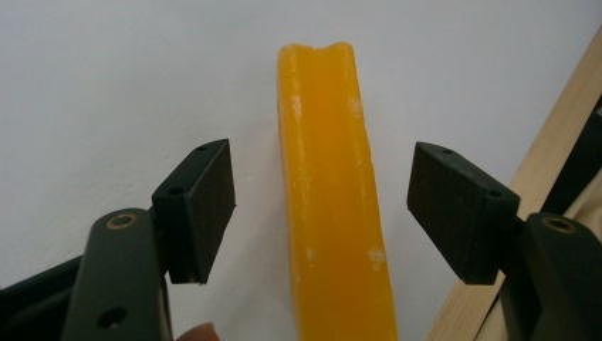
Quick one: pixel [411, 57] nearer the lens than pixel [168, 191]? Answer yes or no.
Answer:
No.
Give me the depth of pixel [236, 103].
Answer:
~179 mm.
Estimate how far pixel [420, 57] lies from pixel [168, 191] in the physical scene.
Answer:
~184 mm.
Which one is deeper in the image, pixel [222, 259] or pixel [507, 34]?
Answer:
Pixel [507, 34].
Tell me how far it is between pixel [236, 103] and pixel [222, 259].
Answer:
~87 mm.
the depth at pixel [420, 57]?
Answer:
~199 mm.
